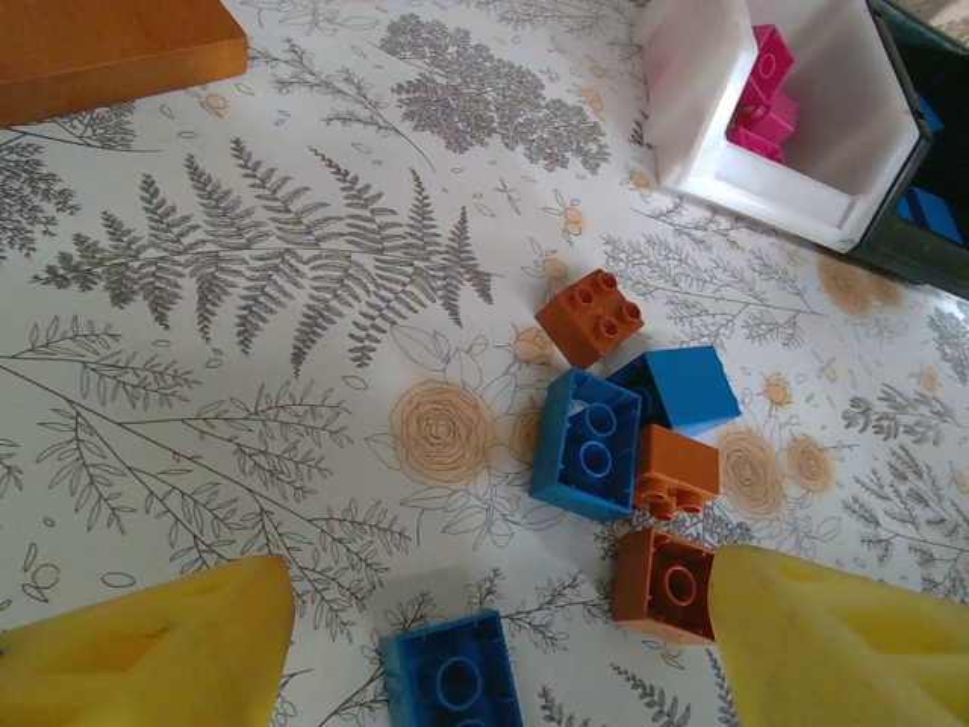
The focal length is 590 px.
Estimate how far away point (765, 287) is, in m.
0.332
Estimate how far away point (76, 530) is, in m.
0.159
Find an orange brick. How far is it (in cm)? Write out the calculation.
Position in the image: (663, 579)
Edge pixels: (658, 633), (677, 538)
Size in pixels = sqrt((677 - 658)^2 + (633 - 538)^2) = 97 px
Real size: about 3.3 cm
Depth = focal length * real size / size in pixels = 590 * 3.3 / 97 = 20.1 cm
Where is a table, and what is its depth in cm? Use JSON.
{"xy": [227, 424], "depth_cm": 18.6}
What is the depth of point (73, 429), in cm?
16.9
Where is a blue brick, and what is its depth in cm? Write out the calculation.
Position in the image: (450, 674)
Edge pixels: (388, 691), (510, 667)
Size in pixels = sqrt((510 - 388)^2 + (691 - 667)^2) = 124 px
Real size: about 3.5 cm
Depth = focal length * real size / size in pixels = 590 * 3.5 / 124 = 16.7 cm
